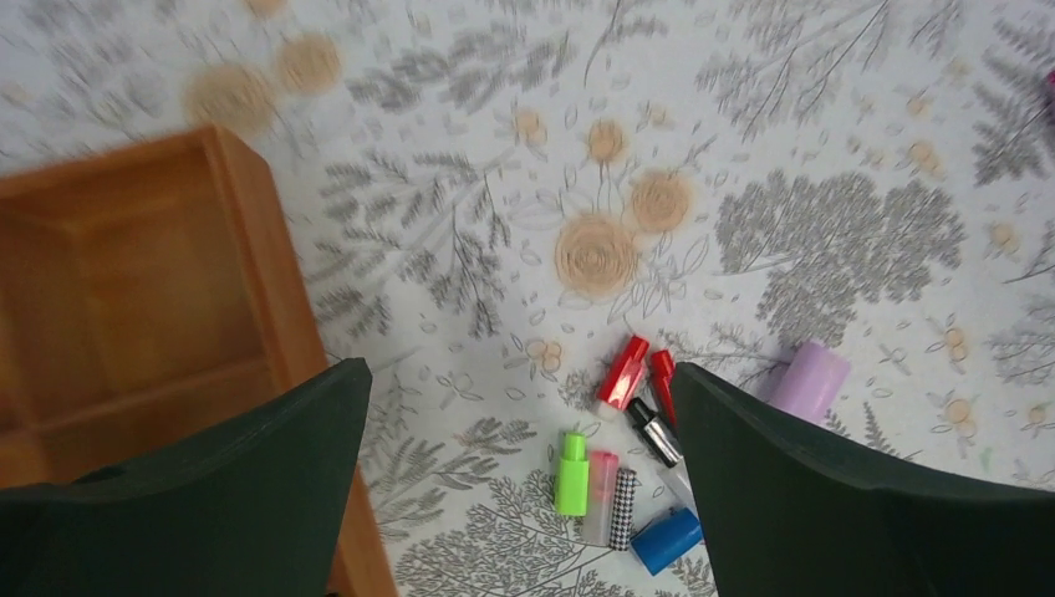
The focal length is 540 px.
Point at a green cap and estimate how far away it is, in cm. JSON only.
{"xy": [572, 472], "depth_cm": 23.4}
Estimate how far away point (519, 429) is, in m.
0.244
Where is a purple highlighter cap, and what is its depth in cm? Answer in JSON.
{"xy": [819, 370], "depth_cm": 23.9}
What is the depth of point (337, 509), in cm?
12.4
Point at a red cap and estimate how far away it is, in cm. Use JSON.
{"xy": [627, 367], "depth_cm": 23.9}
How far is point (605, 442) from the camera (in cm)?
24.7
